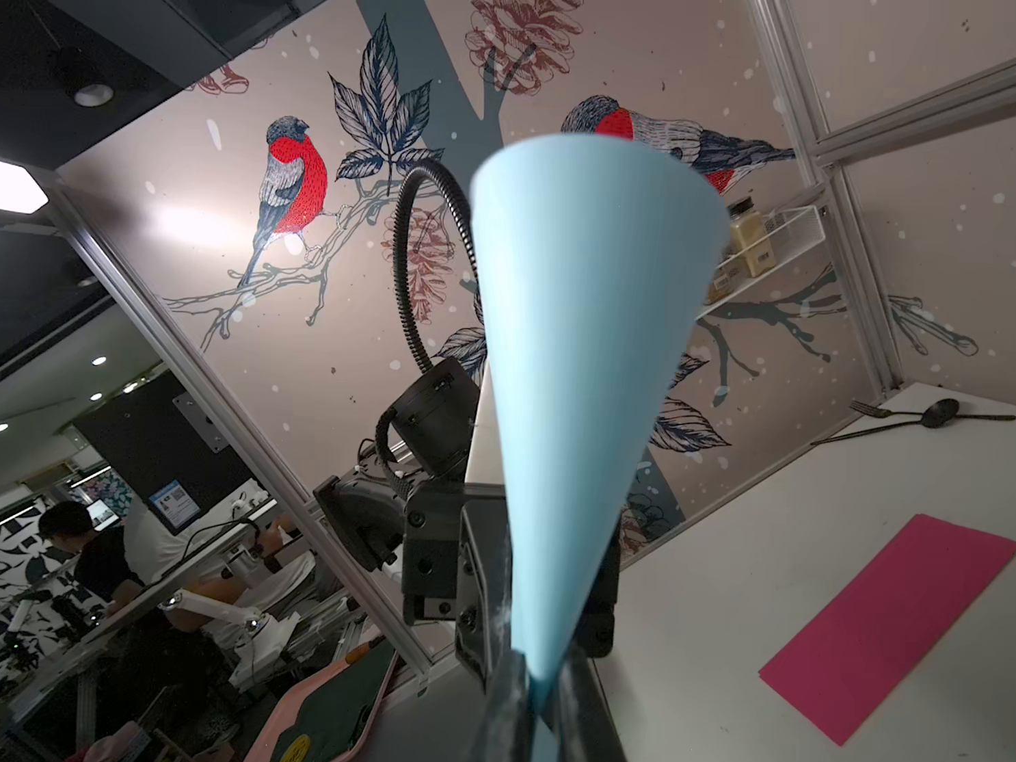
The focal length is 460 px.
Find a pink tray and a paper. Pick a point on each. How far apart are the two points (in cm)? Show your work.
Pink tray: at (289, 705), depth ≈ 100.8 cm
Paper: at (863, 642), depth ≈ 51.2 cm
Offset across the image ≈ 97.6 cm
Depth offset = 100.8 − 51.2 = 49.6 cm
Total distance = √(offset across the image² + depth offset²) = √(97.6² + 49.6²) = 109.5 cm
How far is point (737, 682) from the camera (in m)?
0.55
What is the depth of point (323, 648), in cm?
124.9
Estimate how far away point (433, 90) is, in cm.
68.1
